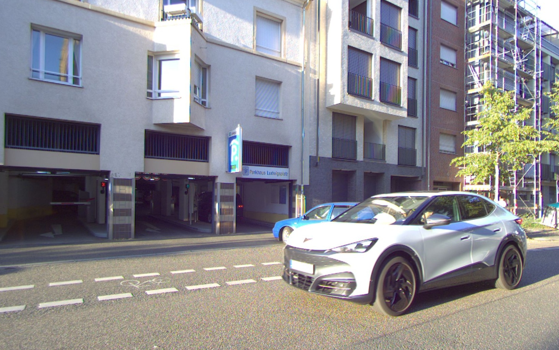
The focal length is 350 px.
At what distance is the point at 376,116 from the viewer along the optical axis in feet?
66.1

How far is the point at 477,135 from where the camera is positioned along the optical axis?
1579 cm

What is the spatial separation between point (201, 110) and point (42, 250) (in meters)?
7.08

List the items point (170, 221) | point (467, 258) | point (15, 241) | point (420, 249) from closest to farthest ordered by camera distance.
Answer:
point (420, 249)
point (467, 258)
point (15, 241)
point (170, 221)

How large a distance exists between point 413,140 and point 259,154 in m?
10.2

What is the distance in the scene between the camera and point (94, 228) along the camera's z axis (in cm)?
1304

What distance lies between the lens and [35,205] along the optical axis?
2086 centimetres

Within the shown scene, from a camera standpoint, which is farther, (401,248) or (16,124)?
(16,124)

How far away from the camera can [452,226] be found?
206 inches

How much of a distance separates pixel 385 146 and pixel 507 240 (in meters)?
14.5

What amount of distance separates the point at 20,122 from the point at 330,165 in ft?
42.9

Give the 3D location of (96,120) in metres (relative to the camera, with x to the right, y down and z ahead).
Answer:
(-6.08, -1.73, 11.59)

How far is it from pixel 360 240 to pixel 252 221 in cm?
1413

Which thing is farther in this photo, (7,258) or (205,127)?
(205,127)

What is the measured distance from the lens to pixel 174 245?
10.5 metres

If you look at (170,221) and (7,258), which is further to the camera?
(170,221)

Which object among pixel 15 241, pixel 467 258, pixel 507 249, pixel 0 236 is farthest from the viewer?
pixel 0 236

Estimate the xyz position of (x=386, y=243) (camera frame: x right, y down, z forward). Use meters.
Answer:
(1.40, 0.86, 4.59)

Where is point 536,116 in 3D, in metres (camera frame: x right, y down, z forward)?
(19.02, -4.09, 26.86)

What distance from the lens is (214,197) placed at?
14104 millimetres

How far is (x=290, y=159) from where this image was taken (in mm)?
16207

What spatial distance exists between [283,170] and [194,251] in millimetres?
7327

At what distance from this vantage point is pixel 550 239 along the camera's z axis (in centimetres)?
1329
